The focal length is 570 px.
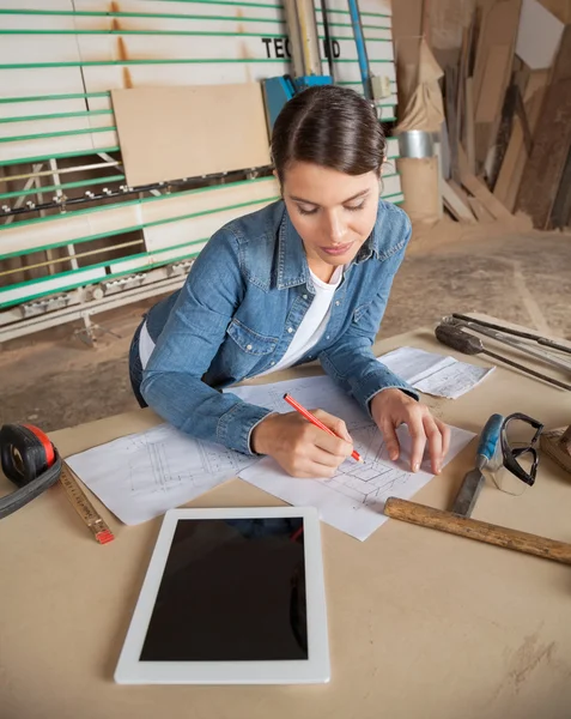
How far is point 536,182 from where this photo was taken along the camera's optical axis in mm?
5738

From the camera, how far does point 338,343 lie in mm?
1376

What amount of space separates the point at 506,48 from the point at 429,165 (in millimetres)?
1688

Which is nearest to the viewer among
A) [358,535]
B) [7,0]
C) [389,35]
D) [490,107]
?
[358,535]

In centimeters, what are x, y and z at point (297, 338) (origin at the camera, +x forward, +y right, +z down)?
(135, 3, -5)

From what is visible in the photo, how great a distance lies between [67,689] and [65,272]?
311 centimetres

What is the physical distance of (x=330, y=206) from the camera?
39.1 inches

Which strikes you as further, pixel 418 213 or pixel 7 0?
pixel 418 213

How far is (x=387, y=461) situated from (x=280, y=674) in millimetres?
442

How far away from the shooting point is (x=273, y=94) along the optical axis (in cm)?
409

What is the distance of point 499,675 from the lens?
1.96 feet

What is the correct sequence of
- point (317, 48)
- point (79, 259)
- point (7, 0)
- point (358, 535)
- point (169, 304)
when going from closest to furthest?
point (358, 535) < point (169, 304) < point (7, 0) < point (79, 259) < point (317, 48)

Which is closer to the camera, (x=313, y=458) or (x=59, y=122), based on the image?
(x=313, y=458)

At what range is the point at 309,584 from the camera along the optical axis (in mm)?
707

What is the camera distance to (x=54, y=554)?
2.61 ft

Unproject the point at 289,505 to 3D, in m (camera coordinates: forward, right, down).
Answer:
(0.87, 0.01, 0.22)

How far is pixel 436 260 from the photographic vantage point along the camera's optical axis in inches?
193

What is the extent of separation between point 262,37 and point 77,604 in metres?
4.30

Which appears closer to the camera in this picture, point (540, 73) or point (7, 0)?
point (7, 0)

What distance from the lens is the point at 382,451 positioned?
1011 millimetres

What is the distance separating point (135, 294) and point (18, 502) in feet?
9.77

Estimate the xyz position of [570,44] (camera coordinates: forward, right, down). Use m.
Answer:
(5.52, 2.74, -3.02)

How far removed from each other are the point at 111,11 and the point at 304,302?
9.83ft
